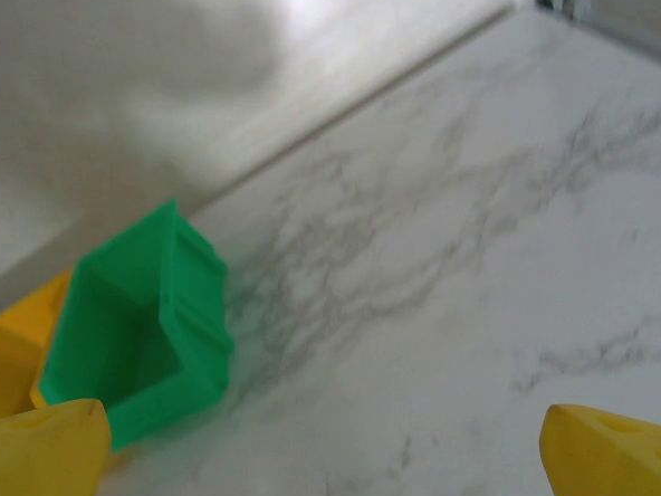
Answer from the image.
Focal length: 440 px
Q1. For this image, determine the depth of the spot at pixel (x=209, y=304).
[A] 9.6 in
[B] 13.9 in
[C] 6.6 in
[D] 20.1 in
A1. B

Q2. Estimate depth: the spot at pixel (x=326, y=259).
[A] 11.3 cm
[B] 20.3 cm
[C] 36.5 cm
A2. C

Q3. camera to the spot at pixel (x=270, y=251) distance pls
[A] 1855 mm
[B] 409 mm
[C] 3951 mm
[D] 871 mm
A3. B

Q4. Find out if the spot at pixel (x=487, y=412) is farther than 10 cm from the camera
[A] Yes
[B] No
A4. A

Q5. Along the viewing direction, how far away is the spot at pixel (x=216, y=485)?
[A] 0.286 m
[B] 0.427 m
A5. A

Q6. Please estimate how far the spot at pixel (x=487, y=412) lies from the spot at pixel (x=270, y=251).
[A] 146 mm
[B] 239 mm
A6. B

